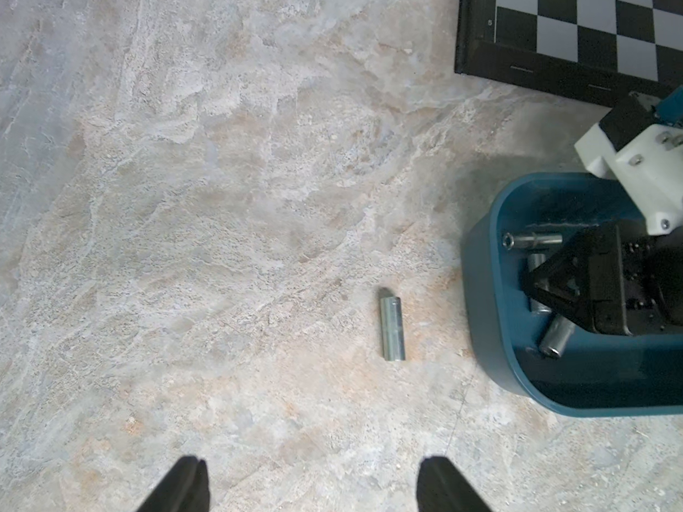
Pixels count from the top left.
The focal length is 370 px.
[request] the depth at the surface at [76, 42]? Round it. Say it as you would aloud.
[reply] Thirty-three centimetres.
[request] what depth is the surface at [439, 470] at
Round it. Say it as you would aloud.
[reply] Nine centimetres.
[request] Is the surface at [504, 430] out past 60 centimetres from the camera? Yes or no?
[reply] No.
